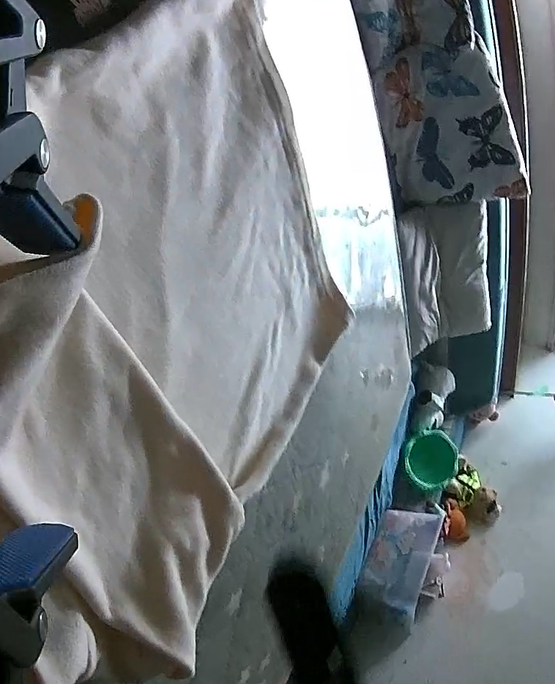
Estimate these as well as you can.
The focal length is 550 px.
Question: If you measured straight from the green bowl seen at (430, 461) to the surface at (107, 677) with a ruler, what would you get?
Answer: Straight line: 2.16 m.

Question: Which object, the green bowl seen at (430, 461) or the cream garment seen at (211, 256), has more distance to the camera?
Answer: The green bowl is the farther one.

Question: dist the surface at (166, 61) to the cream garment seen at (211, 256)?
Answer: Roughly 0.11 m in a straight line.

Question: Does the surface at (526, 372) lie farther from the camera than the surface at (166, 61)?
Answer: Yes

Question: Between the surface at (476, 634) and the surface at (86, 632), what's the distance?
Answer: Roughly 2.14 m in a straight line.

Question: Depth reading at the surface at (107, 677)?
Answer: 0.22 m from the camera.

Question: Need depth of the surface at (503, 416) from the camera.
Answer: Close to 2.69 m.

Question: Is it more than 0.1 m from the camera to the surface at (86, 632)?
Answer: Yes

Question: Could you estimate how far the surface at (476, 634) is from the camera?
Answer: Looks like 1.85 m.

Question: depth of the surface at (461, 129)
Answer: The camera is 1.66 m from the surface at (461, 129).

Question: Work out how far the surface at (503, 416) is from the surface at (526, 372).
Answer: About 0.37 m.

